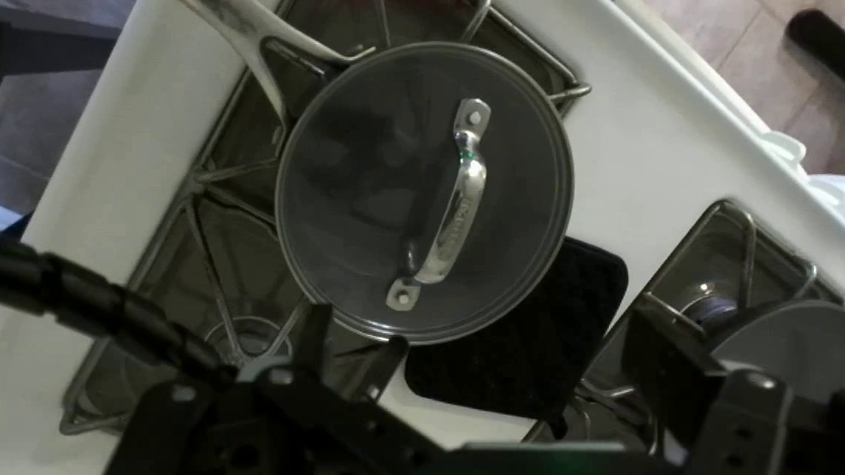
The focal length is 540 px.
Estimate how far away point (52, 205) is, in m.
0.362
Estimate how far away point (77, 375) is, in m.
0.418
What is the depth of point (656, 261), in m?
0.489
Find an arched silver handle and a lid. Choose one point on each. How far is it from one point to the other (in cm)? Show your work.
Arched silver handle: pixel (473, 115), depth ≈ 27.0 cm
Lid: pixel (374, 159), depth ≈ 28.7 cm
Difference in the image plane ≈ 5.2 cm
Depth difference = 28.7 - 27.0 = 1.7 cm
Straight-line distance = sqrt(difference in the image plane^2 + depth difference^2) = sqrt(5.2^2 + 1.7^2) = 5.5 cm
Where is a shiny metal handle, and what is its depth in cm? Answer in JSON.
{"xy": [246, 23], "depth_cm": 23.6}
